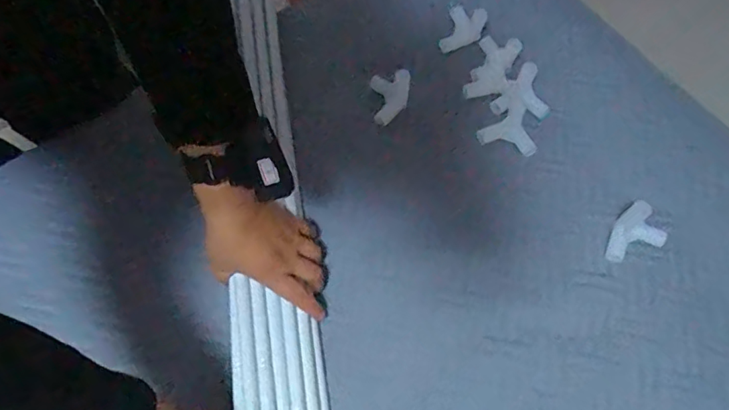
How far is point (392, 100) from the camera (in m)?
0.636
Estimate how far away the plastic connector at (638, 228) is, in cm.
56.4
